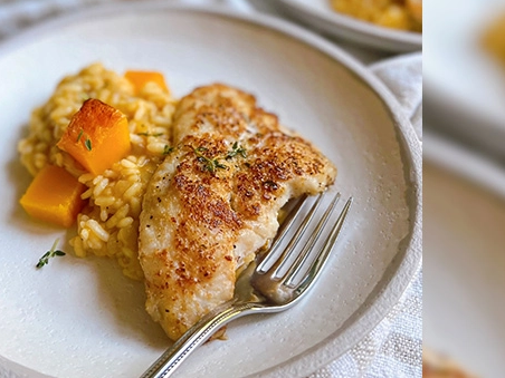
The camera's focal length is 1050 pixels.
Of the pan-seared fish fillet at pixel (218, 202) and the point at (205, 37), the one nearer the lens is the pan-seared fish fillet at pixel (218, 202).
The image puts the cube of butternut squash at pixel (96, 136) at a depth of 21.9 in.
Comparing the point at (24, 297) with the point at (327, 110), the object at greater depth is the point at (327, 110).
The straight-line distance between the pan-seared fish fillet at pixel (218, 202) and the cube of butternut squash at pixel (96, 136) is 3.0 in.
The actual distance between the point at (327, 110) and the point at (24, 297) is close to 8.6 in.
From the viewpoint of this photo, the point at (317, 118) is 24.8 in away.
The distance from the point at (317, 118) to the point at (205, 37) is 4.1 in.
